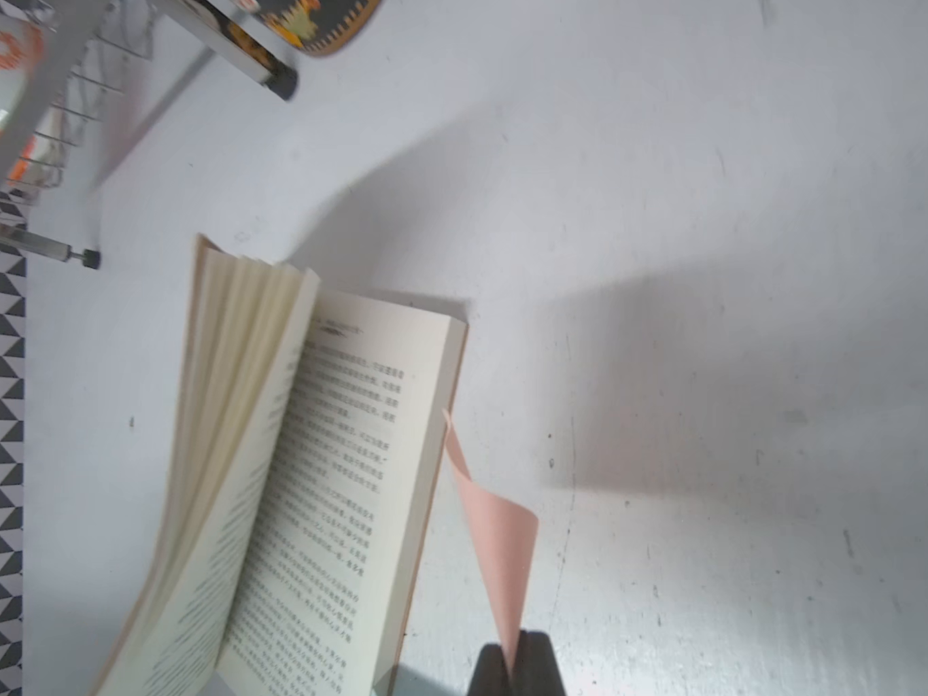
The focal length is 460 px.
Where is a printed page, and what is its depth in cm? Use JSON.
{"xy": [321, 603], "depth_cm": 21.6}
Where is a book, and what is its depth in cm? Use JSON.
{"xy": [317, 380], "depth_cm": 22.3}
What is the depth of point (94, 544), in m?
0.415
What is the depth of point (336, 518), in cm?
21.2
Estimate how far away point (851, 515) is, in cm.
11.6
